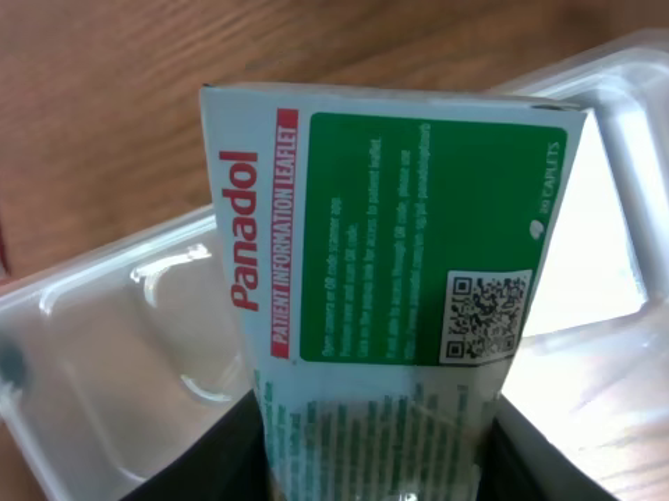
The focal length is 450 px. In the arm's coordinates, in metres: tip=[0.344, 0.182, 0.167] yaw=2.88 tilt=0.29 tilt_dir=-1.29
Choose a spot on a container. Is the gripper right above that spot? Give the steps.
Container: pixel (102, 340)
Spot straight below the gripper: (374, 414)
Error right in the picture ~ -0.228 m
Error up in the picture ~ -0.072 m, after correcting for the viewing angle (in raw pixels, the point is above the landing spot)
Picture right, in the arm's axes = (cos(yaw), sin(yaw)) = (cos(2.88), sin(2.88)) = (-0.966, 0.259)
Picture up, in the arm's axes = (-sin(yaw), cos(yaw)) = (-0.259, -0.966)
Move = error right * picture right + error up * picture up = -0.228 * (-0.966, 0.259) + (-0.072) * (-0.259, -0.966) = (0.239, 0.010) m
Goal = tip + move = (0.344, 0.182) + (0.239, 0.010) = (0.583, 0.192) m
Length of the move = sqrt(0.239**2 + 0.010**2) = 0.239 m
Lined up (within 0.02 m)? 0.239 >= 0.02, so no
